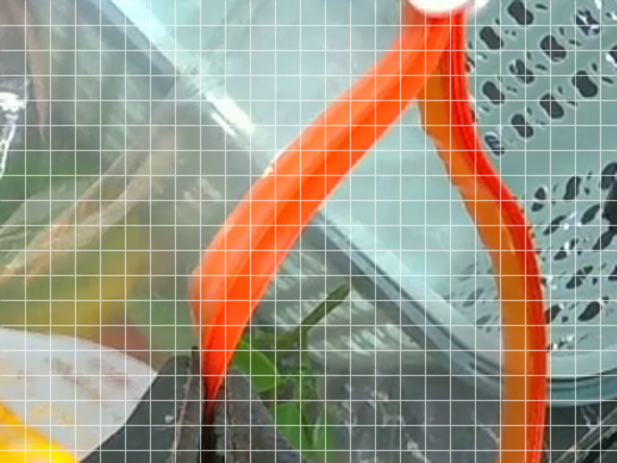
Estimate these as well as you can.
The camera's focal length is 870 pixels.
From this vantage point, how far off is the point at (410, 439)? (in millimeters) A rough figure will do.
The z-distance from the camera to the point at (410, 439) is 441 millimetres.

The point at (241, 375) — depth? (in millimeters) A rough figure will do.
Looking through the camera, the point at (241, 375) is about 133 millimetres away.

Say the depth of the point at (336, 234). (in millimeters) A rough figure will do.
The distance between the lens and the point at (336, 234) is 275 millimetres.

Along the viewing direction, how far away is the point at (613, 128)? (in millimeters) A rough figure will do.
Along the camera's viewing axis, the point at (613, 128) is 419 millimetres out.

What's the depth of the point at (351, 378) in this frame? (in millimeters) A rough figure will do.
The point at (351, 378) sits 437 millimetres from the camera.

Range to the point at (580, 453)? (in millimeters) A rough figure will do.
By my estimate, the point at (580, 453) is 478 millimetres from the camera.

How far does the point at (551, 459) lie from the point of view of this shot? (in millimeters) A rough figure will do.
The distance from the camera to the point at (551, 459) is 469 millimetres.

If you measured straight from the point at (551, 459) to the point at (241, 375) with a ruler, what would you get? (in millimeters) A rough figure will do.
The Euclidean distance from the point at (551, 459) to the point at (241, 375) measures 377 millimetres.

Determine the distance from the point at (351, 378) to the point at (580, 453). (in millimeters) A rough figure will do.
Measured point to point, the point at (351, 378) and the point at (580, 453) are 139 millimetres apart.

